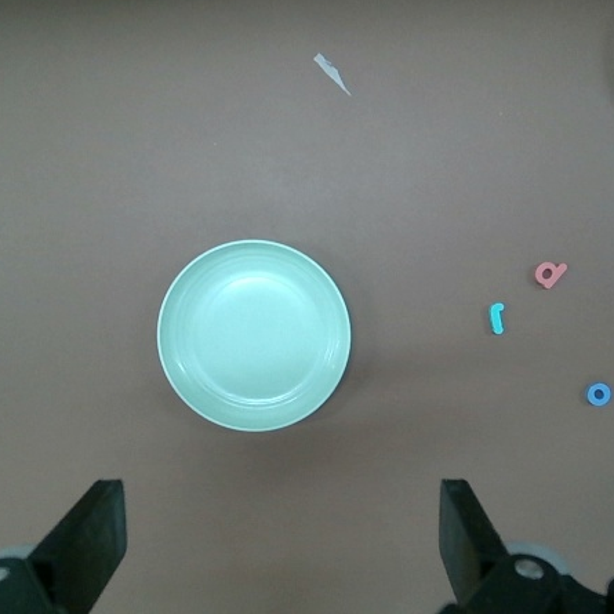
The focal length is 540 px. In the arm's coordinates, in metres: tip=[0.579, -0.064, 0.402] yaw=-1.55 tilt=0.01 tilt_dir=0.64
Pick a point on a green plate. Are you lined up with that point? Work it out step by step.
Green plate: at (253, 337)
Where the gripper would land: (310, 317)
Gap right in the image ~ -0.060 m
Gap up in the image ~ -0.020 m
Image right, in the arm's axes = (cos(yaw), sin(yaw)) = (cos(-1.55), sin(-1.55)) = (0.021, -1.000)
Image up, in the arm's axes = (-sin(yaw), cos(yaw)) = (1.000, 0.021)
Move = gap right * image right + gap up * image up = -0.060 * (0.021, -1.000) + (-0.020) * (1.000, 0.021) = (-0.021, 0.060) m
New position = tip + move = (0.579, -0.064) + (-0.021, 0.060) = (0.558, -0.004) m
Distance to move = sqrt((-0.021)**2 + 0.060**2) = 0.064 m
Lined up (within 0.02 m)? 0.064 >= 0.02, so no
